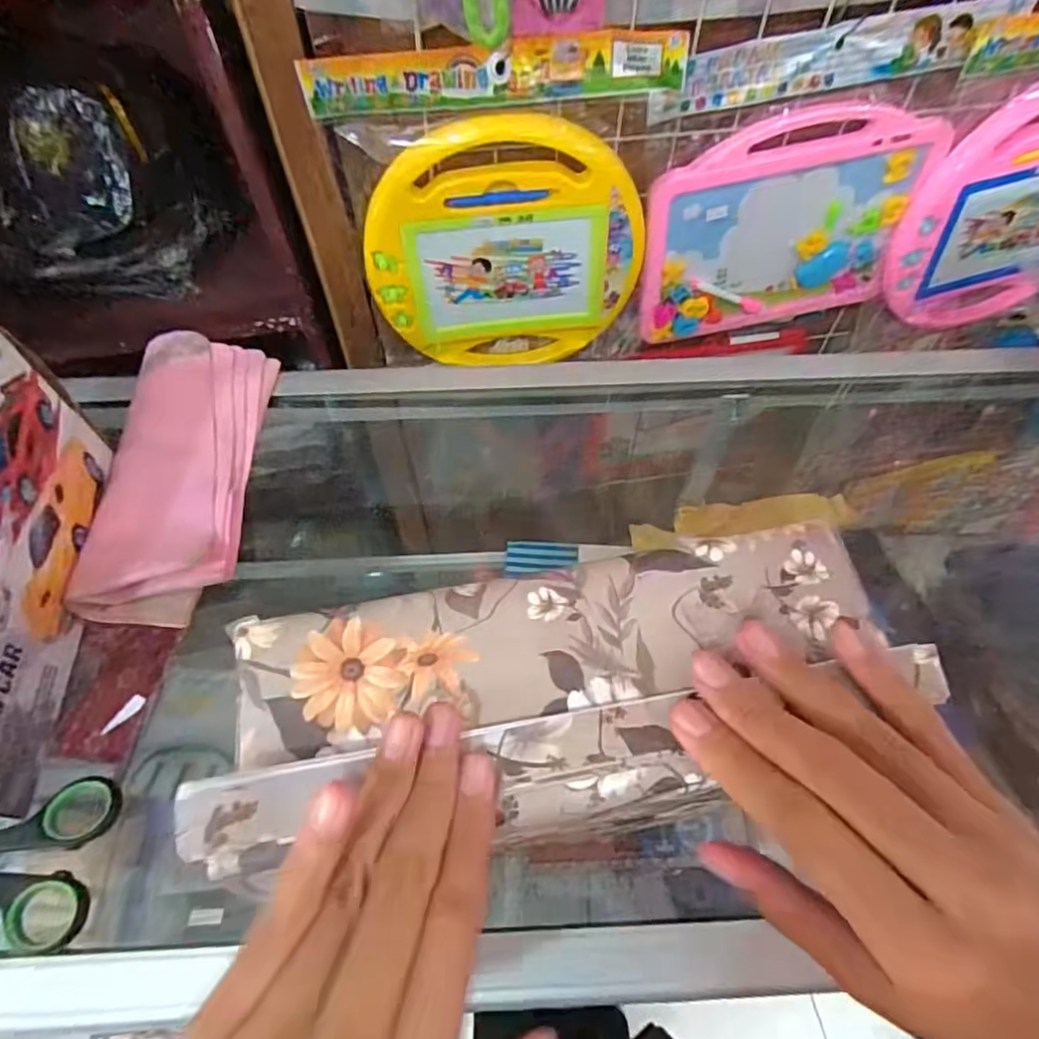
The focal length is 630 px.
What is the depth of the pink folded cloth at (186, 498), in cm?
40.9
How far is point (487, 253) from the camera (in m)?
0.64
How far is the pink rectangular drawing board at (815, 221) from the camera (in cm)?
67.0
